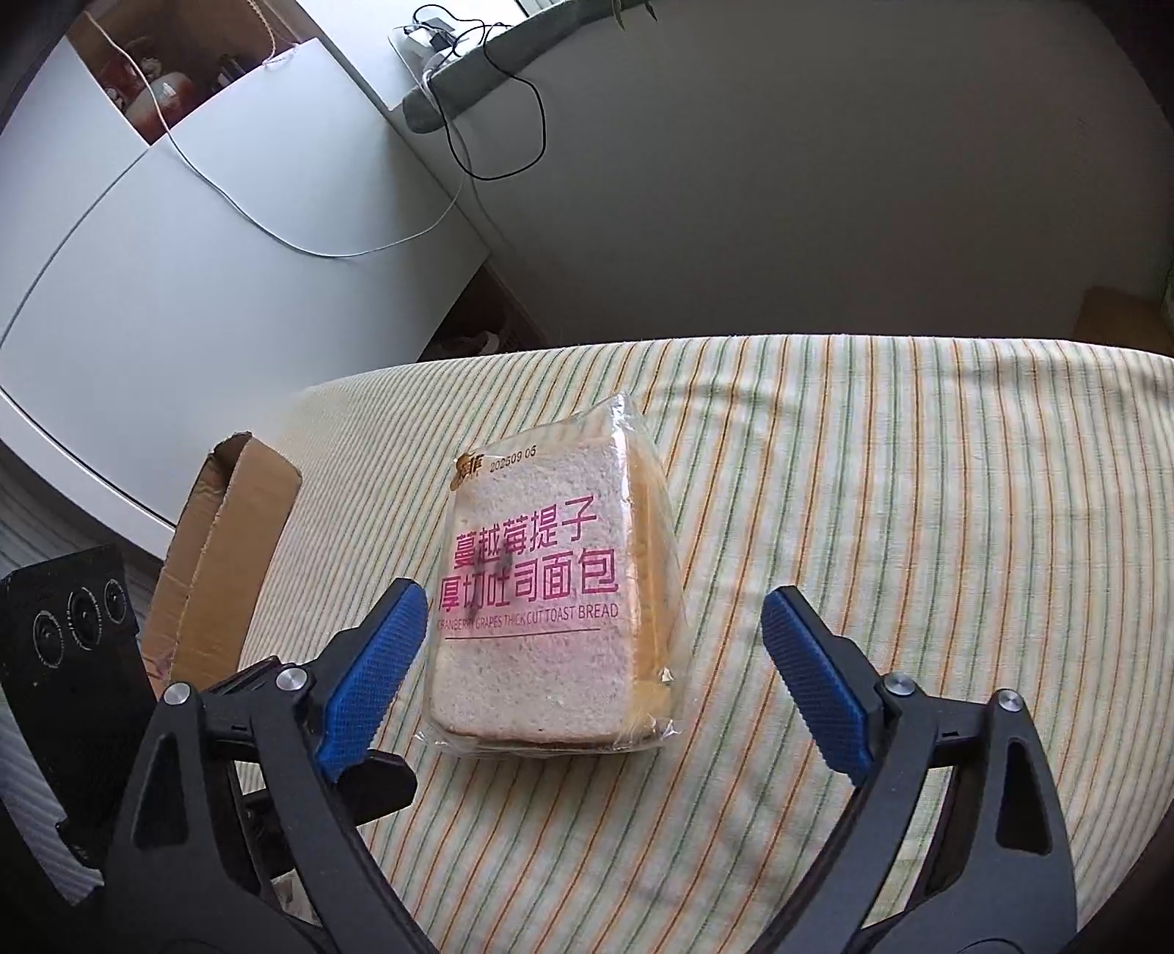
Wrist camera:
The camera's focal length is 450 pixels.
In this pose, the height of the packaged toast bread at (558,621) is 4.3 cm.
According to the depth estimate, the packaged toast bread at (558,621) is 11.7 cm from the camera.
